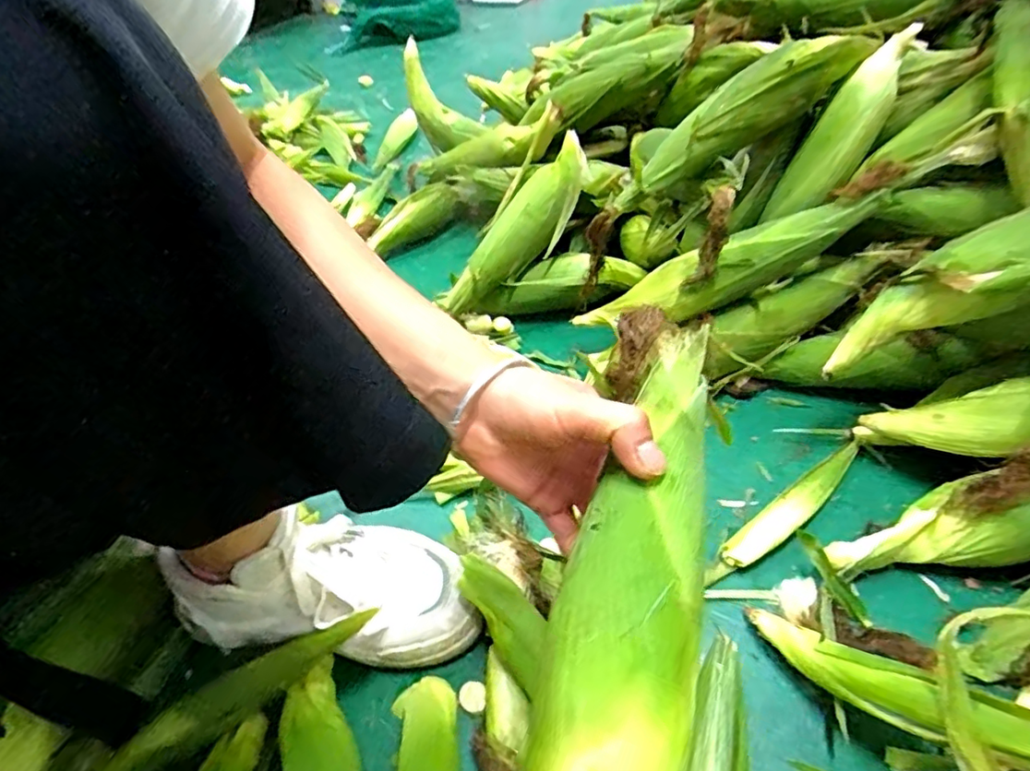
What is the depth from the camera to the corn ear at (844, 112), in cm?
57.9
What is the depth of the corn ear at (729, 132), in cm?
56.6
